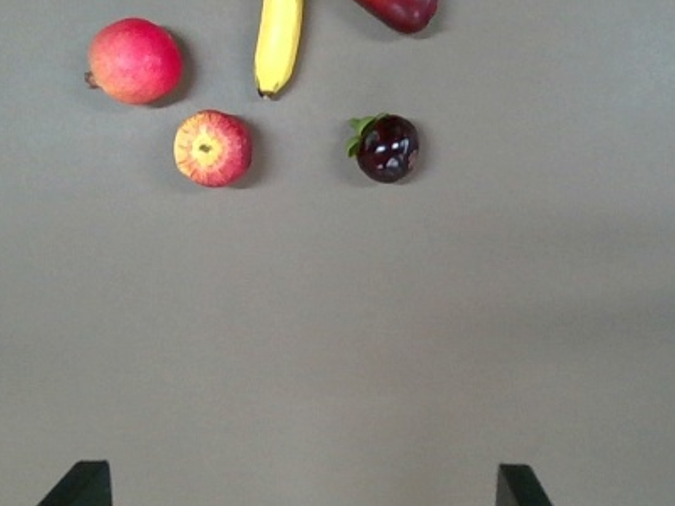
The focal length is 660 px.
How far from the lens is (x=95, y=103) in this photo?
25.22 inches

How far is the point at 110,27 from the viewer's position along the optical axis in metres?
0.569

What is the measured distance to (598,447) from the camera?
2.177ft

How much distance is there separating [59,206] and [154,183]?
0.102 m

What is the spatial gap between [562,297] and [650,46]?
0.248 metres

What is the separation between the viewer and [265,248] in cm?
65.3

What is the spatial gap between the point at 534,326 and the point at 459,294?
81 millimetres

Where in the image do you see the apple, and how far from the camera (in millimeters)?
(211, 150), 574 millimeters

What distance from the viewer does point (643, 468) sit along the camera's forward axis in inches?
26.12

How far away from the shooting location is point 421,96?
24.30 inches

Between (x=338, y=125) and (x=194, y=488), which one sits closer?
(x=338, y=125)

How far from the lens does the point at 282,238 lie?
0.650m

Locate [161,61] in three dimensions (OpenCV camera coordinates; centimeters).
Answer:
(-15.5, -16.9, 57.6)

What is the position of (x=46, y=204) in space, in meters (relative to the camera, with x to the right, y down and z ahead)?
(-0.294, -0.049, 0.661)

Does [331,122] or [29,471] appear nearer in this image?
[331,122]

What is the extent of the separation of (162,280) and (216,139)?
0.174 meters

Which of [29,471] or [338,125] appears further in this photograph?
[29,471]

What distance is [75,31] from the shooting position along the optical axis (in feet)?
2.066
